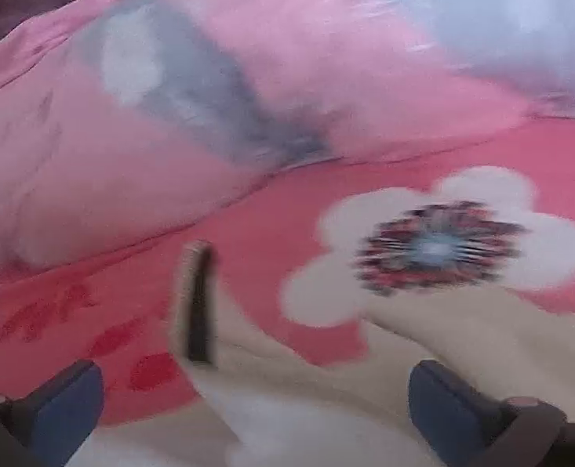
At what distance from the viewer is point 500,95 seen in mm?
525

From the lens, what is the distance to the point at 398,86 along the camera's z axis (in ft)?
1.715

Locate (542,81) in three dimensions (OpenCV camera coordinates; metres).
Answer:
(0.237, -0.140, 0.494)

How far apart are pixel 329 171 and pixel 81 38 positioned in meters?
0.357

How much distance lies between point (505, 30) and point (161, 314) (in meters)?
0.397

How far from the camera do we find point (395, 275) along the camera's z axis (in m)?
0.448

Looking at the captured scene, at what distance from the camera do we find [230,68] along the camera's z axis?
0.598 meters

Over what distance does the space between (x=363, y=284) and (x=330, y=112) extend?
19.7 cm

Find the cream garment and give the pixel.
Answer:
(322, 380)

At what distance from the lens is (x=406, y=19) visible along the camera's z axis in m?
0.484

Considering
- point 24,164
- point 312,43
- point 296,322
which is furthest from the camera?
point 24,164

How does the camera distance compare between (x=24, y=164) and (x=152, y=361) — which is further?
(x=24, y=164)

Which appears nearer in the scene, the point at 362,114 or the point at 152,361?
the point at 152,361

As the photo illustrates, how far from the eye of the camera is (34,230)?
24.97 inches

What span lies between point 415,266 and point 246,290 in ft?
0.489

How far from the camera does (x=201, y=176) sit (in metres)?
0.631

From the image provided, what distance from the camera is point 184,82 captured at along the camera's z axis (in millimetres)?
606

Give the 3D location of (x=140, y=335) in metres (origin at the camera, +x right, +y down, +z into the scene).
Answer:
(-0.130, 0.090, 0.500)
